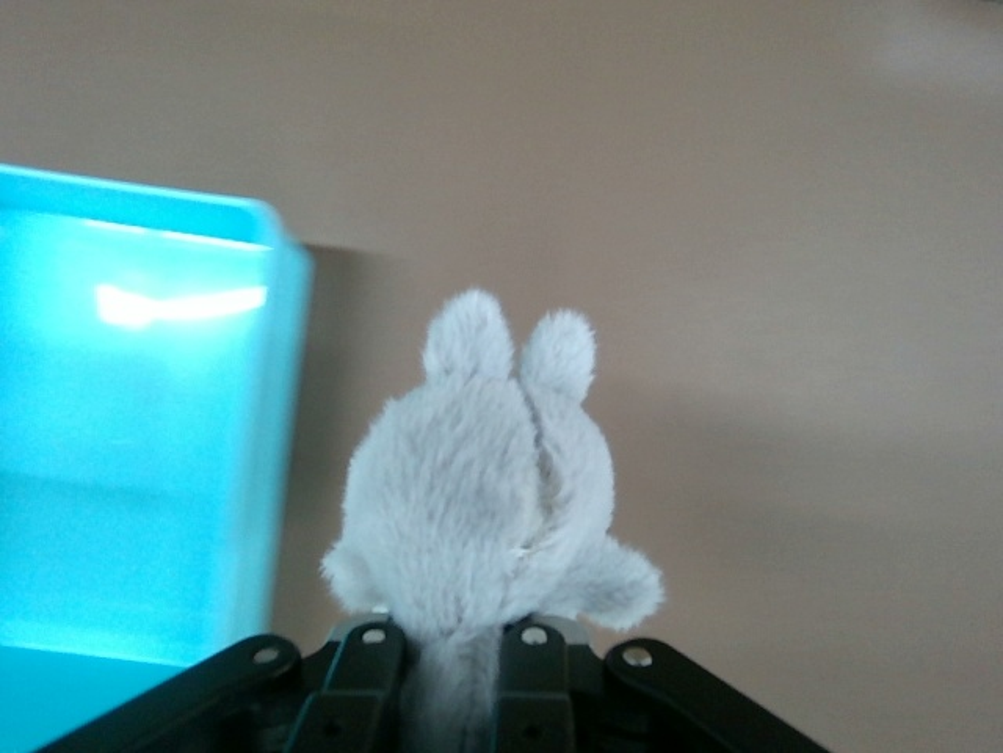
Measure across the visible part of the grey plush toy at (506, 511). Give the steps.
Physical size ≈ 7.1 cm
Endpoints: (324, 562), (611, 483)
Size in pixels = √((611 − 324)² + (562 − 483)²) = 298 px
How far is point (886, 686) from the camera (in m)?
0.443
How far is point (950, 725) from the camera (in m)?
0.446
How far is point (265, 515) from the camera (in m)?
0.379
